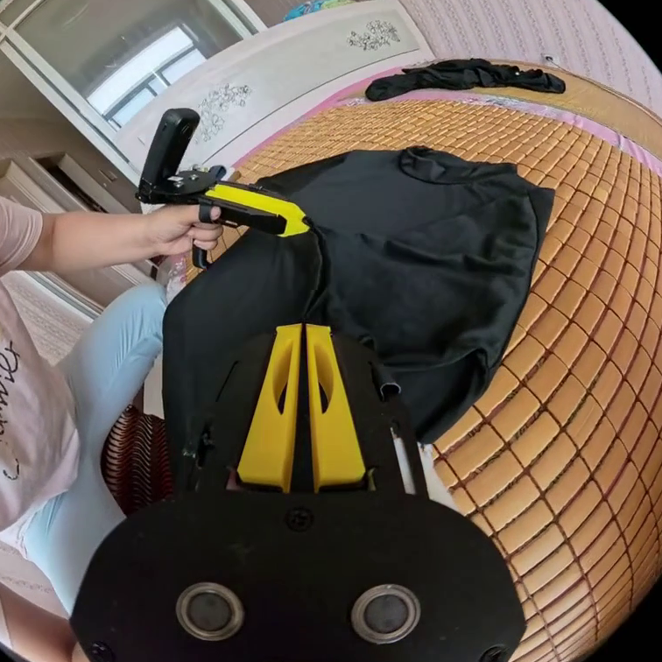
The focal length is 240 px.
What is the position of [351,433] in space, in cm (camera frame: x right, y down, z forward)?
(0.7, 3.0, 6.9)

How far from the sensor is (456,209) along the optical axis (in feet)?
0.804

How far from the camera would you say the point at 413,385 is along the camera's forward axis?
0.173 m

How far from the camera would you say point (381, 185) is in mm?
318

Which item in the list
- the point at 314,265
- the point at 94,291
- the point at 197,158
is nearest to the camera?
the point at 314,265

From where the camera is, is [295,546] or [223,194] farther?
[223,194]

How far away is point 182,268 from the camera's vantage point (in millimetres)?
488

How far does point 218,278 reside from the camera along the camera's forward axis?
366 millimetres

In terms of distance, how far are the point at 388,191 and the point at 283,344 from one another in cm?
30.2

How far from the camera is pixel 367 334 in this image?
209 mm

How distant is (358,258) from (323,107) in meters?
1.103

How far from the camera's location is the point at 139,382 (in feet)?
1.343

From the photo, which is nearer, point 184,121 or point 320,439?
point 320,439

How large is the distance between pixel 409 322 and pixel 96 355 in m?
0.530

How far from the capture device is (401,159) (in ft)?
1.062

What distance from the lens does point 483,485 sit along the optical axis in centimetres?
12.2

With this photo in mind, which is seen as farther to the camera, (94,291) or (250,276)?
(94,291)

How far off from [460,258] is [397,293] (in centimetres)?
7.1

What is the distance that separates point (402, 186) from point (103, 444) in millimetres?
667

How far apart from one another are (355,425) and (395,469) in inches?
0.71

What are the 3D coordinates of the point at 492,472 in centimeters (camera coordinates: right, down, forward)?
(10.5, 8.8, 12.4)

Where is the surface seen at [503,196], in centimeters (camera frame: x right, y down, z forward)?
(20.3, -15.0, 22.1)

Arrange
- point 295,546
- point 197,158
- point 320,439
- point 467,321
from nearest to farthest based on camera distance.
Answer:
point 295,546
point 320,439
point 467,321
point 197,158
